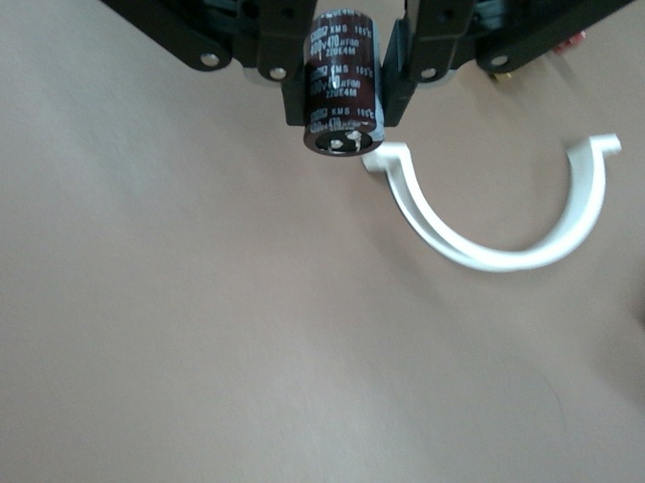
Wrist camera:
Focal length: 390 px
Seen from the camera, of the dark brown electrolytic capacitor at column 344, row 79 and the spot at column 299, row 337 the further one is the spot at column 299, row 337.
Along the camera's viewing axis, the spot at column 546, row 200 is 30.6 cm out.
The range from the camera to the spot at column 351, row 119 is 12.9 cm.
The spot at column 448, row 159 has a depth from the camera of 30.1 cm.
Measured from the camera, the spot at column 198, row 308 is 25.3 cm away.
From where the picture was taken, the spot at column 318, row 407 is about 25.2 cm away.
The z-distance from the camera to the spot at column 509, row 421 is 26.7 cm.
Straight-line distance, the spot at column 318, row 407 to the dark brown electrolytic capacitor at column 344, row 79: 20.3 cm.
